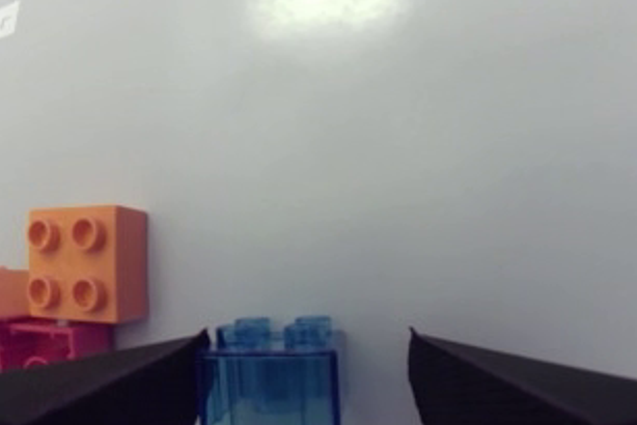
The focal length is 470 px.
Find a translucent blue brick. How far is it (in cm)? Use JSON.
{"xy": [270, 390], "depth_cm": 9.3}
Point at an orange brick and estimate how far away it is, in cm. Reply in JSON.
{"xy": [86, 239], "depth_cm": 11.7}
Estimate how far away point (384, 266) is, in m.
0.12
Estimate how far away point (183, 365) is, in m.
0.09
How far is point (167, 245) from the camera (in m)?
0.13
